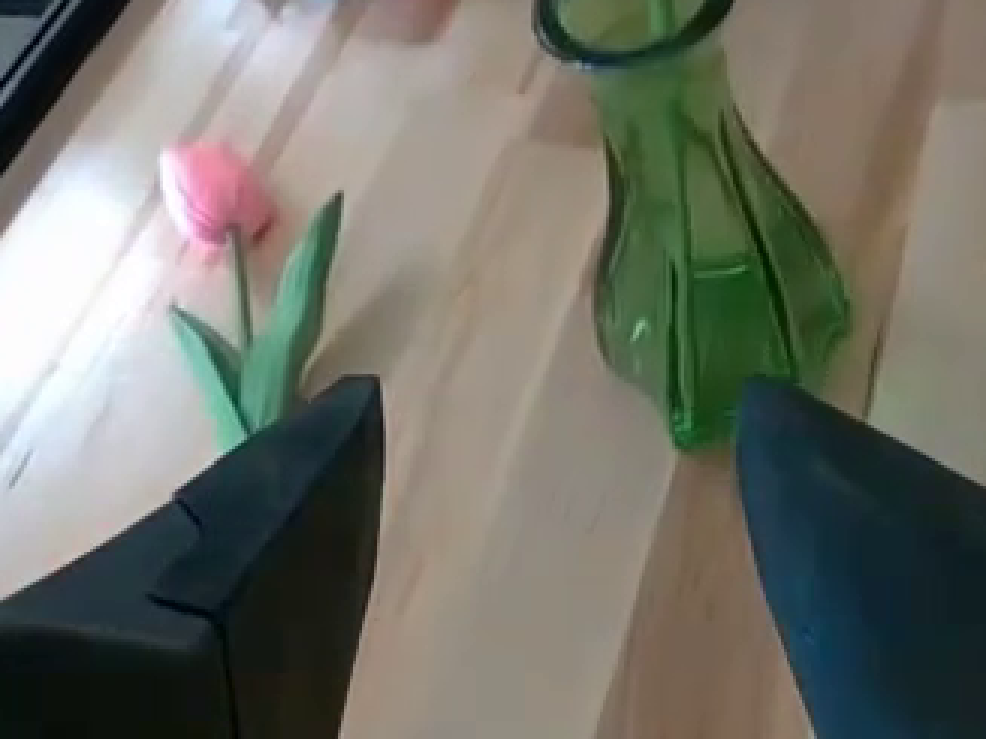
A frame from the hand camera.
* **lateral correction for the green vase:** Right.
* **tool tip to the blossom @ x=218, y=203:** 252 millimetres.
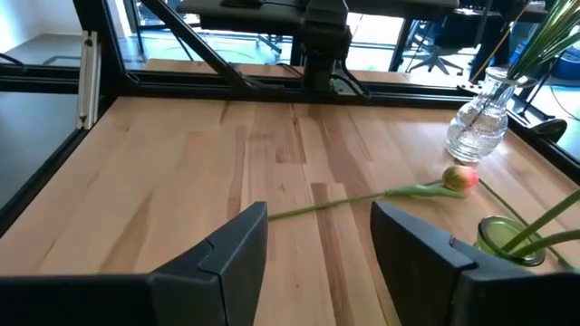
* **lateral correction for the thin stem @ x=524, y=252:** Right.
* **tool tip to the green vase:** 139 millimetres.
